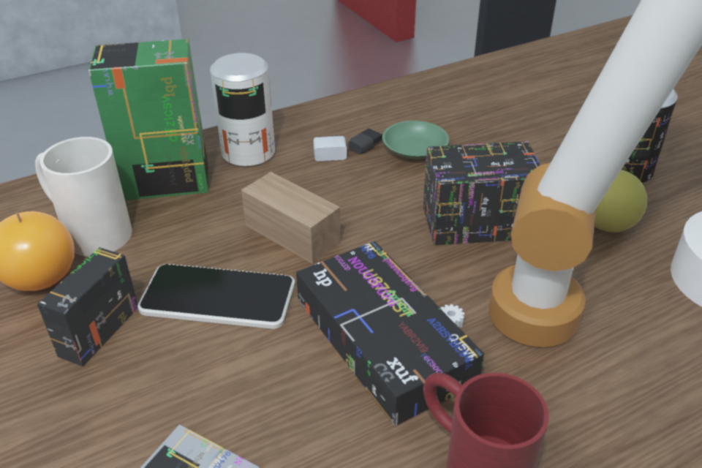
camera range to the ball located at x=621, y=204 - 74.6 cm
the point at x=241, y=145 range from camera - 86.8 cm
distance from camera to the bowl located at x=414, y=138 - 93.3 cm
